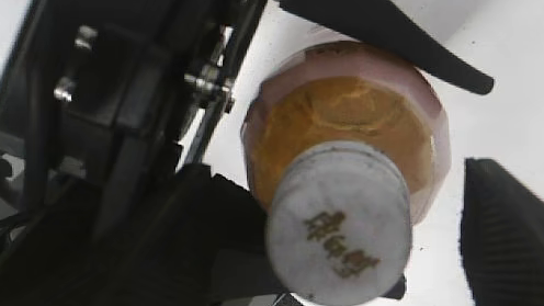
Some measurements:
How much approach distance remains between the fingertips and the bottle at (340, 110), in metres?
about 0.021 metres
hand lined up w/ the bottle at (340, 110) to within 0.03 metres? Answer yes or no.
yes
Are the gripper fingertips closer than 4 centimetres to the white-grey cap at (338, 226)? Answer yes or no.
yes
